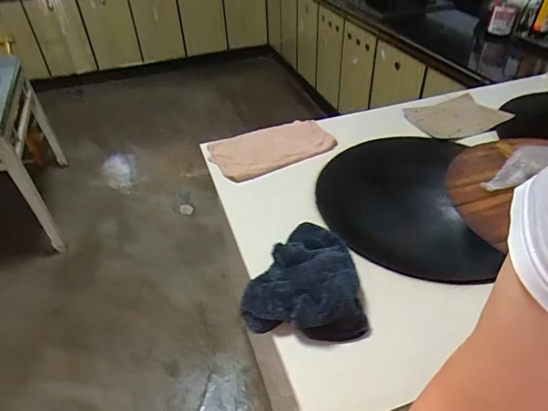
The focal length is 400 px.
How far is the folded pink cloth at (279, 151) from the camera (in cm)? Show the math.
Opposite edges: (213, 163), (330, 133)
Actual span ≈ 32.5 cm
Span in the image = √((330 − 213)² + (163 − 133)²) = 121 px
Depth = focal length × actual span ÷ span in the image = 400 × 32.5 ÷ 121 = 107.4 cm
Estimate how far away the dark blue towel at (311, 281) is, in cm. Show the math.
Opposite edges: (241, 299), (363, 299)
Actual span ≈ 21.8 cm
Span in the image = 363 − 241 = 122 px
Depth = focal length × actual span ÷ span in the image = 400 × 21.8 ÷ 122 = 71.5 cm
